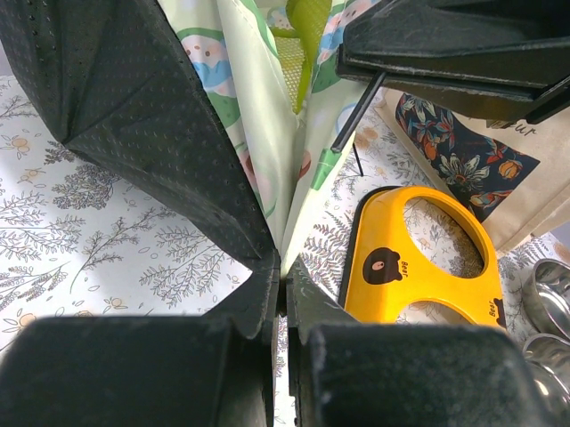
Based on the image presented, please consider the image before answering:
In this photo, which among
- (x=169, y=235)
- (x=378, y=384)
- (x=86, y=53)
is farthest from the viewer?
(x=169, y=235)

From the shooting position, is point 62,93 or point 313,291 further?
point 62,93

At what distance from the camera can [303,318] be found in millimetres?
79

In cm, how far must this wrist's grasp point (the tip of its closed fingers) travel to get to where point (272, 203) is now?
2.8

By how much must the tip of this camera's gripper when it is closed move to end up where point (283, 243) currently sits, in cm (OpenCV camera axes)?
(0.1, -1.0, -2.2)

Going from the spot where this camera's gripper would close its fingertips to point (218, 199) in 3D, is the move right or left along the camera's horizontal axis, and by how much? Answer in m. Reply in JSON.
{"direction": "left", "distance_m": 0.030}

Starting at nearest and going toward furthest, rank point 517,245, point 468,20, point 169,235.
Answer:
point 468,20 < point 169,235 < point 517,245

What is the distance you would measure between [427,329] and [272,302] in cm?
6.2

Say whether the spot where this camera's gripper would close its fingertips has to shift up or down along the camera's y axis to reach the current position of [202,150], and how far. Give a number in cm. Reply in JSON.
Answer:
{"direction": "up", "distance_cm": 5.1}

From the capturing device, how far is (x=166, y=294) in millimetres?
321

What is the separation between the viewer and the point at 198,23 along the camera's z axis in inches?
6.46

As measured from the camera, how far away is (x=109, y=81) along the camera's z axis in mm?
197

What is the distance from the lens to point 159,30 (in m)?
0.168

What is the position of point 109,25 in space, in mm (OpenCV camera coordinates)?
(-97, -105, 188)

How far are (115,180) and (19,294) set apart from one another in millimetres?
141

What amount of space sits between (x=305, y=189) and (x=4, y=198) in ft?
1.086

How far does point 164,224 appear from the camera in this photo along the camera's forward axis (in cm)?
36.1

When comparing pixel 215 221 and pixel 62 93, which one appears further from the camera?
pixel 62 93

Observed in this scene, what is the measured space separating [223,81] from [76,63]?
11.5 cm

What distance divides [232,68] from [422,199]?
0.458 m

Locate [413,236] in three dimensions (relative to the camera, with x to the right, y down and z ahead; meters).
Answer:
(0.180, 0.027, 0.490)

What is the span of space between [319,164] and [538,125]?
0.410 meters

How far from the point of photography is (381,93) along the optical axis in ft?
2.080

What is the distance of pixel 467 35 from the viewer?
11.9 centimetres

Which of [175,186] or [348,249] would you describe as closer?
[175,186]

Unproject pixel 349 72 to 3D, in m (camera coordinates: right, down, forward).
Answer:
(0.023, -0.053, 0.127)

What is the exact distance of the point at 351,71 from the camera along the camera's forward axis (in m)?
0.126
